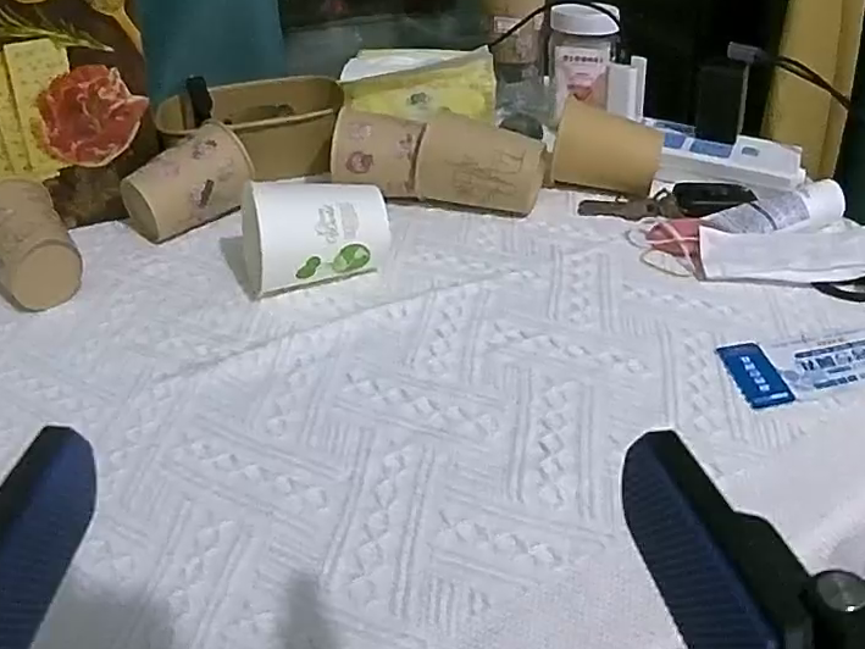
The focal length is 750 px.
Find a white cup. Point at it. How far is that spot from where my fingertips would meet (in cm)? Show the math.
Where the fingertips would meet: pixel (358, 432), depth ≈ 12.9 cm
White cup: pixel (305, 233), depth ≈ 44.5 cm
Forward = object depth - fingertip depth = 44.5 - 12.9 = 31.6 cm
Right of the fingertips ≈ -2.9 cm
Down from the fingertips ≈ -3.2 cm
Total distance = √(forward² + right² + down²) = √(31.6² + (-2.9)² + (-3.2)²) = 31.9 cm
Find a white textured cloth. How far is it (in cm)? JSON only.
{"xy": [353, 619], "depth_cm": 26.0}
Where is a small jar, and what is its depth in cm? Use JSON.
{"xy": [583, 29], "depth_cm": 64.1}
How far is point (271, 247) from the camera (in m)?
0.437
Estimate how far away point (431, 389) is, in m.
0.380
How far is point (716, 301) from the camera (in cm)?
42.5
